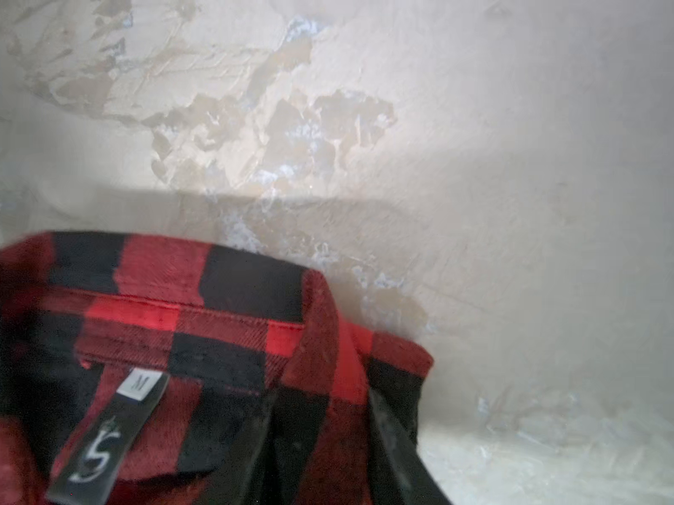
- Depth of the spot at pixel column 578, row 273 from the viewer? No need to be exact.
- roughly 11 centimeters
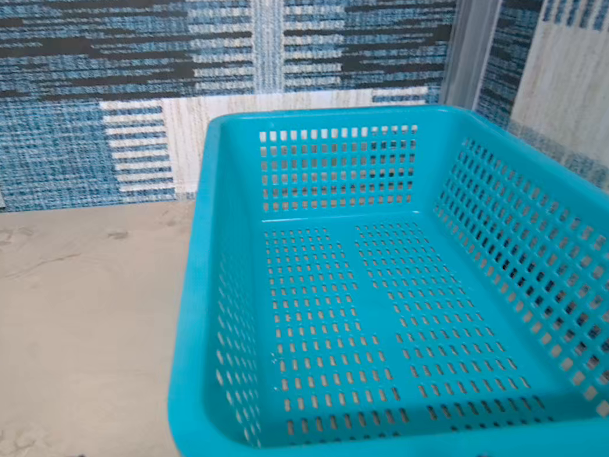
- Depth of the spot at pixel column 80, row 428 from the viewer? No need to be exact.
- roughly 23 centimeters
